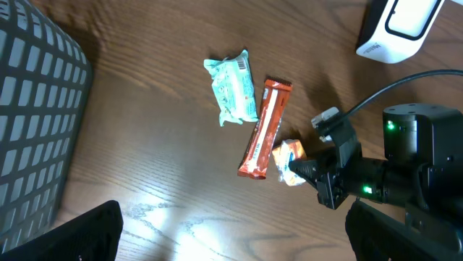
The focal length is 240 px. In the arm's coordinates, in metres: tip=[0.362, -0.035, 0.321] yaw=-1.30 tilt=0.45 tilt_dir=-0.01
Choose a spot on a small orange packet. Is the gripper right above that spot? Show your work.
Small orange packet: at (277, 90)
Where the gripper would land: (207, 144)
Offset right in the image: about 0.121 m
Offset up in the image: about 0.096 m
Image right, in the arm's axes = (cos(yaw), sin(yaw)) = (cos(-1.30), sin(-1.30)) = (0.267, -0.964)
Image up, in the arm's axes = (-sin(yaw), cos(yaw)) = (0.964, 0.267)
Move = offset right * image right + offset up * image up = 0.121 * (0.267, -0.964) + 0.096 * (0.964, 0.267) = (0.125, -0.091) m
Target = tip + move = (0.362, -0.035) + (0.125, -0.091) = (0.487, -0.126) m
Distance to move = sqrt(0.125^2 + (-0.091)^2) = 0.155 m
Lined up (within 0.02 m)? 0.155 >= 0.02, so no
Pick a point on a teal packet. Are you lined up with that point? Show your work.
Teal packet: at (228, 71)
Where the gripper would land: (207, 144)
Offset right in the image: about 0.032 m
Offset up in the image: about 0.123 m
Image right, in the arm's axes = (cos(yaw), sin(yaw)) = (cos(-1.30), sin(-1.30)) = (0.267, -0.964)
Image up, in the arm's axes = (-sin(yaw), cos(yaw)) = (0.964, 0.267)
Move = offset right * image right + offset up * image up = 0.032 * (0.267, -0.964) + 0.123 * (0.964, 0.267) = (0.127, 0.002) m
Target = tip + move = (0.362, -0.035) + (0.127, 0.002) = (0.489, -0.033) m
Distance to move = sqrt(0.127^2 + 0.002^2) = 0.127 m
Lined up (within 0.02 m)? 0.127 >= 0.02, so no
